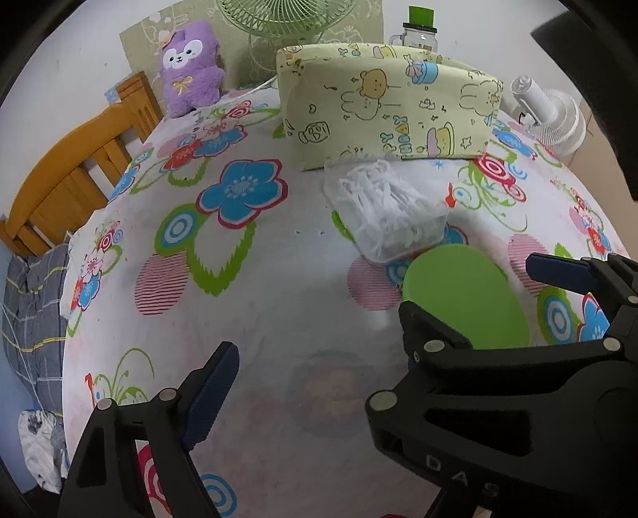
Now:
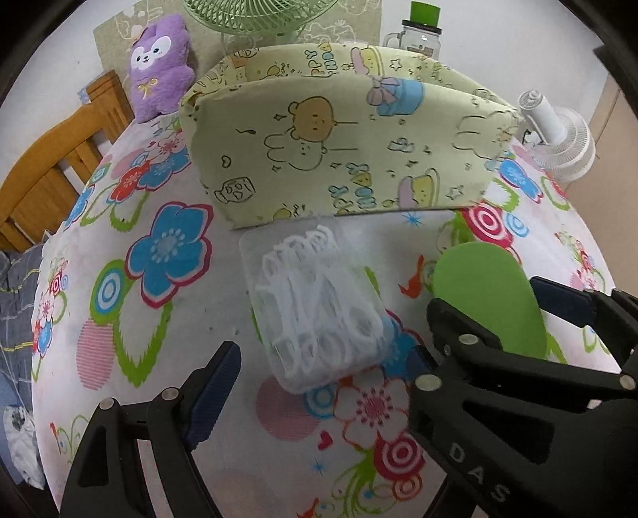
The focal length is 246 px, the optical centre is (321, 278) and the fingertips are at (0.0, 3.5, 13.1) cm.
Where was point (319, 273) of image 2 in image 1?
[386, 185]
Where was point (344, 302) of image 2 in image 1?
[410, 197]
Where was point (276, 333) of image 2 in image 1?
[359, 225]
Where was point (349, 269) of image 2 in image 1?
[407, 182]
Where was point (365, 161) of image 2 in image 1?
[405, 114]
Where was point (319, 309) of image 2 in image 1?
[392, 206]
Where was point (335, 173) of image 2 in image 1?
[385, 123]
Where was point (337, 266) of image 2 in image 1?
[399, 180]
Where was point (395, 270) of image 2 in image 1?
[434, 191]
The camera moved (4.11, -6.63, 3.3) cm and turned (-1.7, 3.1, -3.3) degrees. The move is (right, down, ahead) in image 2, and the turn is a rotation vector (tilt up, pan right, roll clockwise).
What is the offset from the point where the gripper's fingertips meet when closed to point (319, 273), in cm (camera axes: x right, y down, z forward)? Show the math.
Same point in image 1: (386, 185)
Lens distortion: too large to triangulate
Estimated depth ≈ 12.5 cm
Right of the camera = (x − centre x) × depth / focal length = (319 − 321) × 12.5 / 246 = -0.1 cm
Down from the camera = (y − centre y) × depth / focal length = (273 − 278) × 12.5 / 246 = -0.3 cm
From the fingertips = (right, down, depth) − fingertips = (-0.1, -0.3, 12.5) − (0.0, 3.5, 13.1) = (-0.1, -3.8, -0.6) cm
Between the fingers? no
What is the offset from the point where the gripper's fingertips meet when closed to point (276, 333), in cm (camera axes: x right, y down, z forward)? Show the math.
Same point in image 1: (359, 225)
Lens distortion: small
Corrected for the turn = (359, 225) rotated by (1.7, -3.1, 3.3) degrees = (349, 220)
Disparity in y = 220 − 333 = -113 px
Pixels from centre = 220 − 278 = -58 px
Depth = (focal length × move down − pixels from centre × move ahead) / disparity = (246 × (-6.63) − (-58) × 3.3) / (-113) = (-1630.98 − (-191.4)) / (-113) = -1439.58 / (-113) = 12.7 cm
Right of the camera = (x − centre x) × depth / focal length = (276 − 321) × 12.7 / 246 = -2.3 cm
Down from the camera = (y − centre y) × depth / focal length = (333 − 278) × 12.7 / 246 = 2.8 cm
From the fingertips = (right, down, depth) − fingertips = (-2.3, 2.8, 12.7) − (0.0, 3.5, 13.1) = (-2.3, -0.7, -0.4) cm
Between the fingers? maybe
